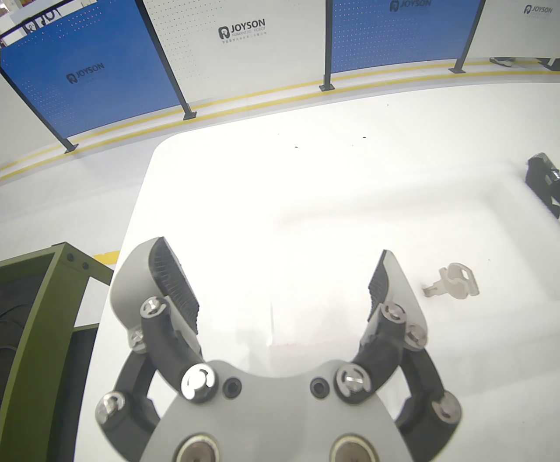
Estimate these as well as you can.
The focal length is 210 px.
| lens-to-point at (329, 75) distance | 210 cm |
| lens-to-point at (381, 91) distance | 201 cm |
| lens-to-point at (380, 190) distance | 24 cm |
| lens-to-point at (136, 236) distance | 25 cm |
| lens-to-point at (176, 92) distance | 207 cm |
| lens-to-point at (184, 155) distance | 34 cm |
